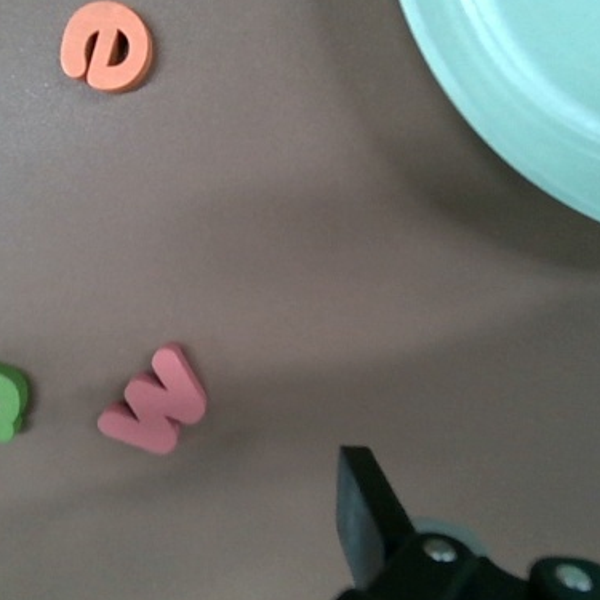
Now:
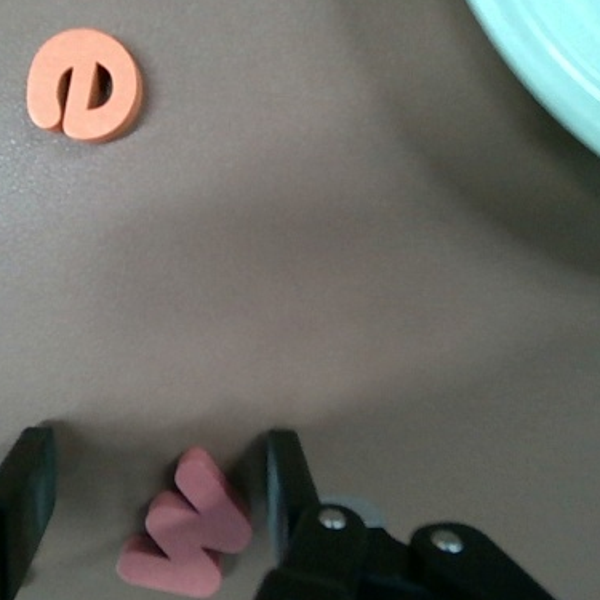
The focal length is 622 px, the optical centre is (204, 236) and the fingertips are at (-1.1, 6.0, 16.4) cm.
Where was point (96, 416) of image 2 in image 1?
[90, 308]
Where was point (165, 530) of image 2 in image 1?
[139, 400]
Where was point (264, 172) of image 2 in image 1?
[242, 130]
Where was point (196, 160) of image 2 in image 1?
[189, 115]
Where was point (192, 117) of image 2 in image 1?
[190, 81]
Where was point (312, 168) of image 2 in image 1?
[280, 132]
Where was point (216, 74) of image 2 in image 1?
[212, 48]
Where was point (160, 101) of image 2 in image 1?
[165, 65]
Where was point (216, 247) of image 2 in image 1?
[199, 186]
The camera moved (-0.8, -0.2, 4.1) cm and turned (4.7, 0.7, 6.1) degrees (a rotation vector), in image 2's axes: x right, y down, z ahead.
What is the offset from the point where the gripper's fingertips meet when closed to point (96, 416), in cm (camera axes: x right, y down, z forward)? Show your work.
In image 1: (90, 308)
Lens distortion: small
Corrected for the turn = (90, 308) rotated by (-4.7, -0.7, -6.1) degrees = (92, 373)
Parallax in y = 373 − 416 = -43 px
Pixels from centre = 373 − 236 = 137 px
Depth = (focal length × move down − pixels from centre × move ahead) / parallax = (622 × (-0.2) − 137 × 4.1) / (-43) = (-124.4 − 561.7) / (-43) = -686.1 / (-43) = 16.0 cm
Right of the camera = (x − centre x) × depth / focal length = (96 − 204) × 16.0 / 622 = -2.8 cm
Down from the camera = (y − centre y) × depth / focal length = (416 − 236) × 16.0 / 622 = 4.6 cm
Offset = (right, down, depth) − fingertips = (-2.8, 4.6, 16.0) − (-1.1, 6.0, 16.4) = (-1.7, -1.4, -0.4) cm
Between the fingers? maybe
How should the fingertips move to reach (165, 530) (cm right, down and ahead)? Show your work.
In image 1: (139, 400)
Lens distortion: small
Corrected for the turn = (139, 400) rotated by (-4.7, -0.7, -6.1) degrees = (151, 463)
Parallax in y = 463 − 530 = -67 px
Pixels from centre = 463 − 236 = 227 px
Depth = (focal length × move down − pixels from centre × move ahead) / parallax = (622 × (-0.2) − 227 × 4.1) / (-67) = (-124.4 − 930.7) / (-67) = -1055.1 / (-67) = 15.7 cm
Right of the camera = (x − centre x) × depth / focal length = (165 − 204) × 15.7 / 622 = -1.0 cm
Down from the camera = (y − centre y) × depth / focal length = (530 − 236) × 15.7 / 622 = 7.4 cm
Offset = (right, down, depth) − fingertips = (-1.0, 7.4, 15.7) − (-1.1, 6.0, 16.4) = (0.1, 1.4, -0.7) cm
Between the fingers? maybe
